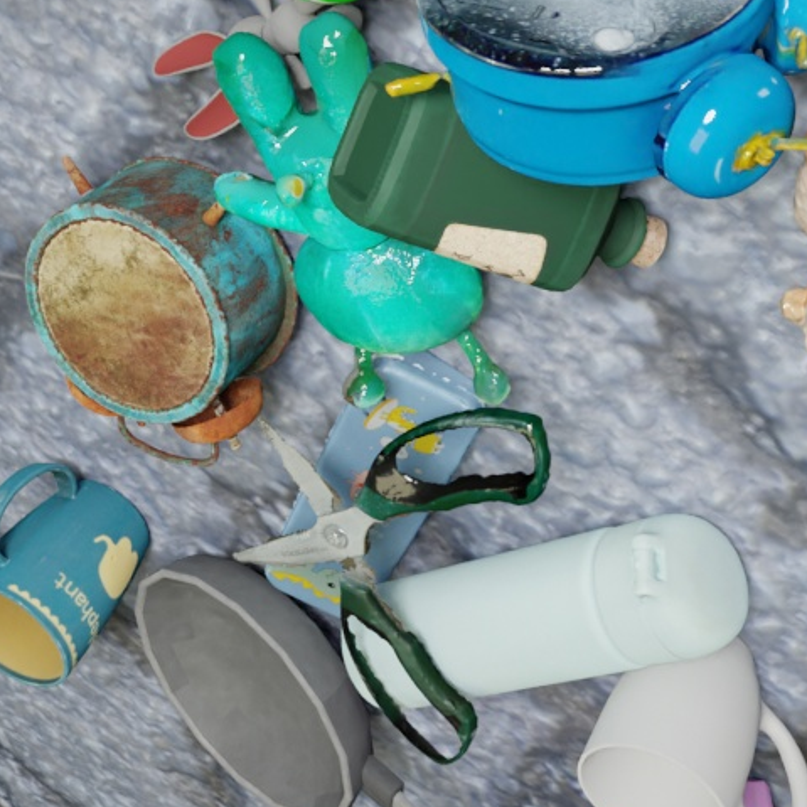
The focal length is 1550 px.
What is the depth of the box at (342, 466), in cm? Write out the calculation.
Opposite edges: (442, 360), (306, 604)
Actual span across the line of sight ≈ 14.3 cm
Apparent span = √((442 - 306)² + (604 - 360)²) = 279 px
Distance from the camera = focal length × actual span / apparent span = 1550 × 14.3 / 279 = 79.4 cm
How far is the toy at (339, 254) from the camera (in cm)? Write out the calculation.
Opposite edges: (311, 22), (499, 404)
Actual span across the line of sight ≈ 17.9 cm
Apparent span = √((499 - 311)² + (404 - 22)²) = 426 px
Distance from the camera = focal length × actual span / apparent span = 1550 × 17.9 / 426 = 65.1 cm
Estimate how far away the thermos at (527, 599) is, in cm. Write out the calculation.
Opposite edges: (362, 650), (747, 573)
Actual span across the line of sight ≈ 18.9 cm
Apparent span = √((747 - 362)² + (650 - 573)²) = 393 px
Distance from the camera = focal length × actual span / apparent span = 1550 × 18.9 / 393 = 74.5 cm
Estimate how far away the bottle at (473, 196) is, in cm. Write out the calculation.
Opposite edges: (347, 122), (654, 258)
Actual span across the line of sight ≈ 12.9 cm
Apparent span = √((654 - 347)² + (258 - 122)²) = 336 px
Distance from the camera = focal length × actual span / apparent span = 1550 × 12.9 / 336 = 59.5 cm
